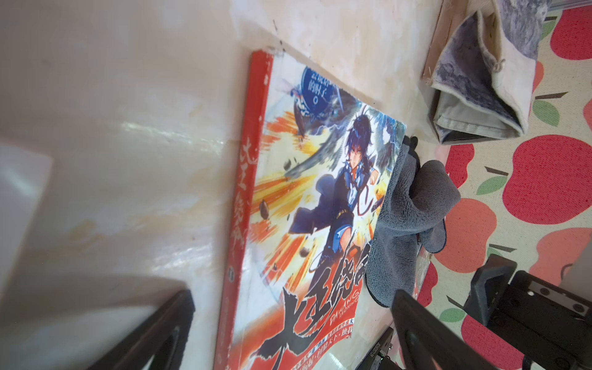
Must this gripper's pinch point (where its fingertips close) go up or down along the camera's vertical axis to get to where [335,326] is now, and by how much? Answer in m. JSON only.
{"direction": "down", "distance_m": 0.069}

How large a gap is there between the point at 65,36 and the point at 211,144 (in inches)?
1.86

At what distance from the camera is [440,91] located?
1.107 feet

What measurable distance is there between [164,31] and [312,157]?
0.077 metres

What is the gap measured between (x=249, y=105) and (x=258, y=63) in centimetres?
1.6

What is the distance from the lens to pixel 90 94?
60mm

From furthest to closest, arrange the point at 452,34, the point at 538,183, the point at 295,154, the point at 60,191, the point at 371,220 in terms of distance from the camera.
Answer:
1. the point at 538,183
2. the point at 452,34
3. the point at 371,220
4. the point at 295,154
5. the point at 60,191

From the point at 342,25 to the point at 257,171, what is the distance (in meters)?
0.108

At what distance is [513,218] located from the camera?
0.491m

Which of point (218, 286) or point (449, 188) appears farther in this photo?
point (449, 188)

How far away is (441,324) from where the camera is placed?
72 mm

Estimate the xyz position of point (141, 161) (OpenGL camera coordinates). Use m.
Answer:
(-0.053, 0.006, -0.072)

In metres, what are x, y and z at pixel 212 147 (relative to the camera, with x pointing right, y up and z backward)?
(-0.034, 0.014, -0.089)

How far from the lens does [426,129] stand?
1.083 feet

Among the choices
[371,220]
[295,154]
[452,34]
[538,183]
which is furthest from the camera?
[538,183]

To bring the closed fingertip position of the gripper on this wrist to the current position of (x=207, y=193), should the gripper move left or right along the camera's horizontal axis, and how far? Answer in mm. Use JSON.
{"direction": "left", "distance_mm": 38}

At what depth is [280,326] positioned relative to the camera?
0.127m

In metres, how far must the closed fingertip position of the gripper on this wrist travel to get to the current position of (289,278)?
0.028

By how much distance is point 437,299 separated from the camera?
580 mm

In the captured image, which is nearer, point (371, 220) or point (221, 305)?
point (221, 305)

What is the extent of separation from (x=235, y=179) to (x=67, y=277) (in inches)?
2.49

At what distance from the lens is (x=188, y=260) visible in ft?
0.305

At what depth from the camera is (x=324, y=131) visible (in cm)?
11.5

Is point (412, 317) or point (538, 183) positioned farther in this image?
point (538, 183)

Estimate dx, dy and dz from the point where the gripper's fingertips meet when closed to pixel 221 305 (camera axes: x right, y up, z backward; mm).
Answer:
(-37, -10, -13)

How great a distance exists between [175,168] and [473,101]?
338 mm

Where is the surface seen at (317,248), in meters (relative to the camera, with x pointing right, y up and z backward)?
(0.017, -0.041, -0.135)
